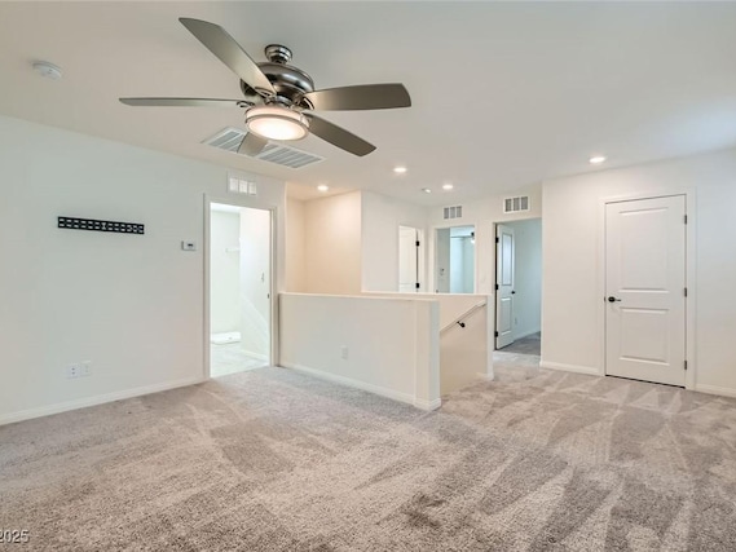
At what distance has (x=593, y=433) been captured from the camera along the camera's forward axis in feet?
8.98

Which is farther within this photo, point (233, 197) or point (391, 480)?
point (233, 197)

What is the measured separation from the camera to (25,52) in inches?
82.4

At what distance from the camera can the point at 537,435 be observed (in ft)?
8.88

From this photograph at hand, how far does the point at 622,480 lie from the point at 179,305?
4120mm

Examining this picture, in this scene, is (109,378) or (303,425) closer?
(303,425)

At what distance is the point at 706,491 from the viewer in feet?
6.54

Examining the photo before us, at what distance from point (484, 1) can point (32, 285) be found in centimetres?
394

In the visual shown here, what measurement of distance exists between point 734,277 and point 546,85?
3035mm

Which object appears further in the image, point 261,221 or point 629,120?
point 261,221

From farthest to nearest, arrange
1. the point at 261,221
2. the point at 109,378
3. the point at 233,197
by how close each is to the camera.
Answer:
the point at 261,221 → the point at 233,197 → the point at 109,378

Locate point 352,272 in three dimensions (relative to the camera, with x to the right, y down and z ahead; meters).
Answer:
(-0.24, -0.06, 5.60)

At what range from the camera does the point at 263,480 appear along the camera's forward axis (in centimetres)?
213

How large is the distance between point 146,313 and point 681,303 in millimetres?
5677

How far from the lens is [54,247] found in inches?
126

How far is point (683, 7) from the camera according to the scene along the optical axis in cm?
171

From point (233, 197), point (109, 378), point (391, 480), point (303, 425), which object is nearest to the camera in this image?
point (391, 480)

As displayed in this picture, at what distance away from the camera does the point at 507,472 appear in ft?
7.17

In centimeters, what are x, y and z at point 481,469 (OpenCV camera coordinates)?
(70, 120, 222)

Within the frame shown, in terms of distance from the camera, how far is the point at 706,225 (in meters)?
3.72

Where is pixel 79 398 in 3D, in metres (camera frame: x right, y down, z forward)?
(-2.64, 1.13, 3.31)

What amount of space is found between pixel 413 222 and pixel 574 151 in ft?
10.3

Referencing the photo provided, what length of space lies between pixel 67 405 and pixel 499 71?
14.5 ft
